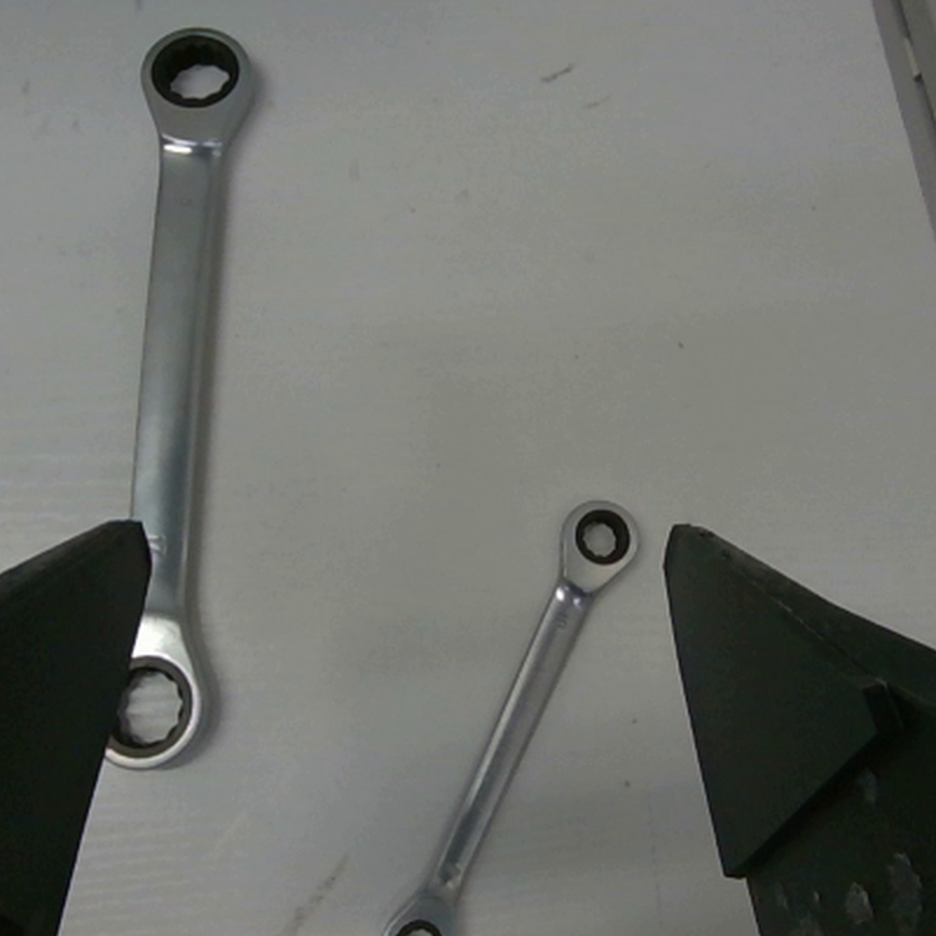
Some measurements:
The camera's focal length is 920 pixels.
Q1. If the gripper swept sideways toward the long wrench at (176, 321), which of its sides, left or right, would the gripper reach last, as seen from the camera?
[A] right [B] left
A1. [B] left

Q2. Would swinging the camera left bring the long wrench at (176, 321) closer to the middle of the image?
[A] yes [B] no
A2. [A] yes

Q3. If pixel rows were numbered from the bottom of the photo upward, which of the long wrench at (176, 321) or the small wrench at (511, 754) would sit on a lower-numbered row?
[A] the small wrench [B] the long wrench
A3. [A] the small wrench

